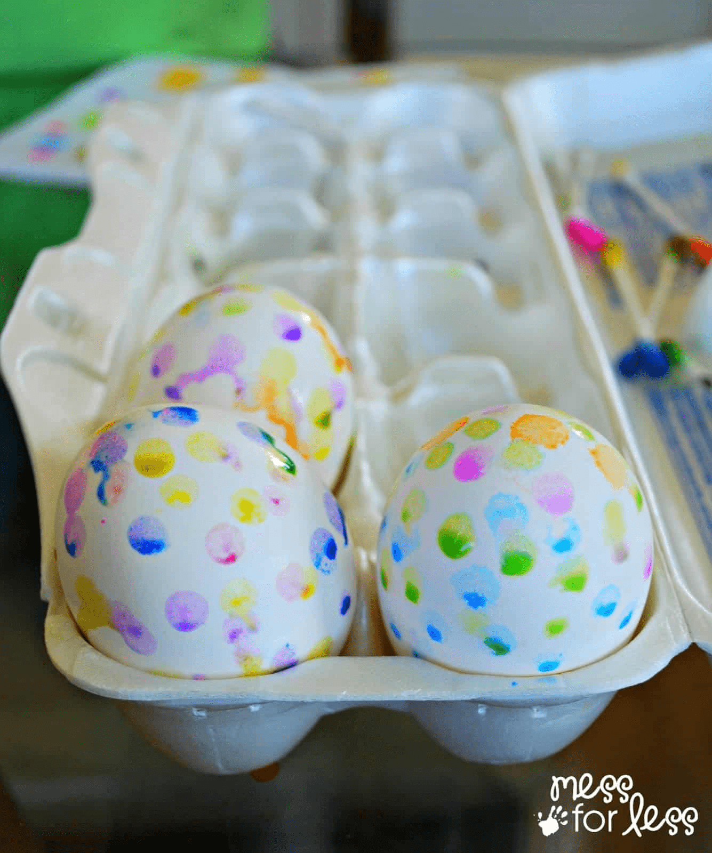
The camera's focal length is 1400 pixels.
Would the egg with blue and green dots at (515, 547) go between two walls 0.06 m apart? Yes or no?
Yes
Tell me how wide the egg with pink and purple dots at (201, 546) is. No need to be exact.
From the image, the width of the egg with pink and purple dots at (201, 546) is estimated at 0.04 m.
Estimate depth: the egg with blue and green dots at (515, 547). No need to be exact.
Seen from the camera, the egg with blue and green dots at (515, 547) lies at a depth of 0.21 m.
How far apart, point to point, are the egg with blue and green dots at (515, 547) and the egg with pink and purple dots at (201, 546)? No need to be exact.
The distance separating the egg with blue and green dots at (515, 547) and the egg with pink and purple dots at (201, 546) is roughly 0.05 m.
From where this photo was taken, how far away is the egg with pink and purple dots at (201, 546)? No need to be exact.
The range from the camera to the egg with pink and purple dots at (201, 546) is 0.21 m.
